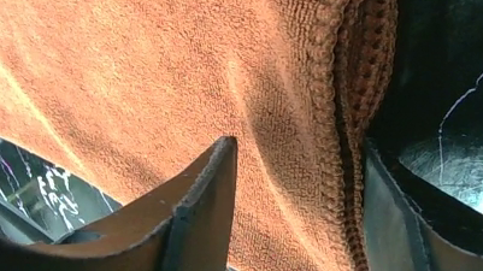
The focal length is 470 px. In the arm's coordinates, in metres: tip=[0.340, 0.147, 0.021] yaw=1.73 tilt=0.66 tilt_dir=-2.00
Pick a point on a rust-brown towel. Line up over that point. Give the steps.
Rust-brown towel: pixel (121, 25)
Going straight down, the gripper lands at: (295, 147)
Error right in the picture ≈ -0.072 m
Error up in the picture ≈ 0.028 m
Picture right, in the arm's axes = (cos(yaw), sin(yaw)) = (cos(1.73), sin(1.73)) = (-0.159, 0.987)
Picture up, in the arm's axes = (-sin(yaw), cos(yaw)) = (-0.987, -0.159)
Move = error right × picture right + error up × picture up = -0.072 × (-0.159, 0.987) + 0.028 × (-0.987, -0.159) = (-0.016, -0.076) m
Target = tip + move = (0.340, 0.147) + (-0.016, -0.076) = (0.324, 0.071) m
Length of the move = √((-0.016)² + (-0.076)²) = 0.078 m
Lined up before the move (within 0.02 m)? 0.078 ≥ 0.02, so no
